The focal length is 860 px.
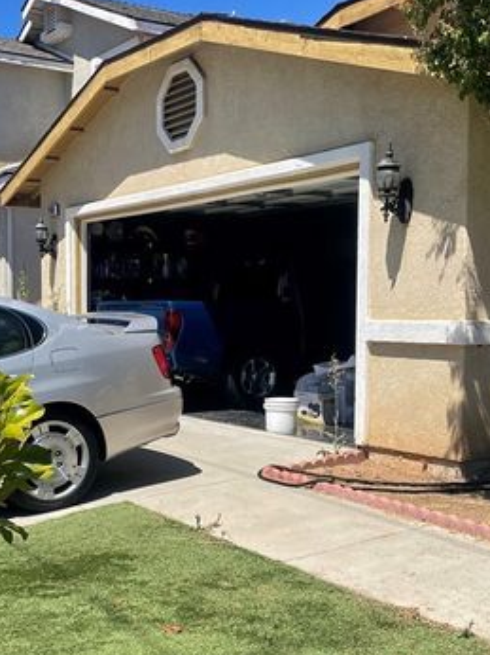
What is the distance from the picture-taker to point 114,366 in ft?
23.0

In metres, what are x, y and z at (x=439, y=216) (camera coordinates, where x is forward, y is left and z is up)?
(7.37, -1.61, 0.91)

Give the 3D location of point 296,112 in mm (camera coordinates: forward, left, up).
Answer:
(8656, -489, 2107)

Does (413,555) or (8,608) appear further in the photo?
(413,555)

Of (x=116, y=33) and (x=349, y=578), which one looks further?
(x=116, y=33)

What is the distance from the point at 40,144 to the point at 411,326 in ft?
23.1

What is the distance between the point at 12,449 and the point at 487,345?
5.70m

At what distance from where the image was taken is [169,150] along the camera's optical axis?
10.4 m

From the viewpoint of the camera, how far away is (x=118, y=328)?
7.41 m

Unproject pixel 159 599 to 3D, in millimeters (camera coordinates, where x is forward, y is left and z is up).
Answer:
(4552, 460, -1469)

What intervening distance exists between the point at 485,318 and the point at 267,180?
9.39 ft

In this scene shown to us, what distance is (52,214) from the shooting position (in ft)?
42.5

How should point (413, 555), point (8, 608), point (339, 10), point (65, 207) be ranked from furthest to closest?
point (65, 207), point (339, 10), point (413, 555), point (8, 608)

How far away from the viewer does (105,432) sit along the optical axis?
6.94 meters

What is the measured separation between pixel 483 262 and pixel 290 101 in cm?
269

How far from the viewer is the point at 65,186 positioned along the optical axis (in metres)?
12.6

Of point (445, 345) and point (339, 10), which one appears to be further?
point (339, 10)

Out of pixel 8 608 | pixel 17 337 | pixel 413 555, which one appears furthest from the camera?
pixel 17 337

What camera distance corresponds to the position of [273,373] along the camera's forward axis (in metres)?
13.0

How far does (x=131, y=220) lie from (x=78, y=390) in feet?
24.0

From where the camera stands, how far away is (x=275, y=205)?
516 inches

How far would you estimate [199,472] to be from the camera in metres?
7.76

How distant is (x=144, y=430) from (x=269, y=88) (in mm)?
3882
